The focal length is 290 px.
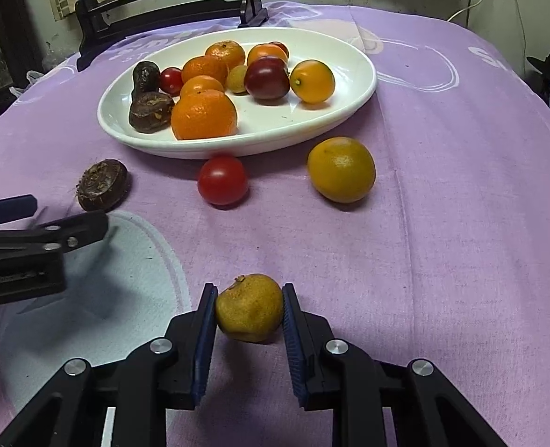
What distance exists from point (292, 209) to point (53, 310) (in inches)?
6.41

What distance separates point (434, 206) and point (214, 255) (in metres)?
0.136

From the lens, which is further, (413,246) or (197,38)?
(197,38)

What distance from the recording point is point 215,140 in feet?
0.507

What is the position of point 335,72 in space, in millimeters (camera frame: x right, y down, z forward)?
(63, -149, 255)

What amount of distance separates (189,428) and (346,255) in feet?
0.379

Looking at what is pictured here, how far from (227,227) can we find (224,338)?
0.064 metres

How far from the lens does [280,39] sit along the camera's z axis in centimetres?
29.8

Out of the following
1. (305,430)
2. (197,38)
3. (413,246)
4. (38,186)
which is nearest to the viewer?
(305,430)

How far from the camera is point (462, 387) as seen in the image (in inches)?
3.84

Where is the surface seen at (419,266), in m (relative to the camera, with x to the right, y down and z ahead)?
(0.078, 0.023, 0.140)

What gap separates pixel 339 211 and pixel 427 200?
0.059 metres

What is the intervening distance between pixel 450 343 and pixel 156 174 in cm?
21.3

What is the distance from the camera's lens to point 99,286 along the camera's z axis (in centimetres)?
14.4

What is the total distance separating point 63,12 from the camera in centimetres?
66.0

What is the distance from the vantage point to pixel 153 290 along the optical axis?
14.2 centimetres

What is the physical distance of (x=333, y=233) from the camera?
0.518 ft

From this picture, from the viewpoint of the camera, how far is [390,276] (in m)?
0.139

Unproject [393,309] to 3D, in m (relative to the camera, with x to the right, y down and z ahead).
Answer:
(0.059, 0.042, 0.128)

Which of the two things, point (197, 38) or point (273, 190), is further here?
point (197, 38)

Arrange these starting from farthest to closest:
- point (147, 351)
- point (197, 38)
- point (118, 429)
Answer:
point (197, 38) > point (147, 351) > point (118, 429)

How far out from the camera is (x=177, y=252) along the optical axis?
156 millimetres
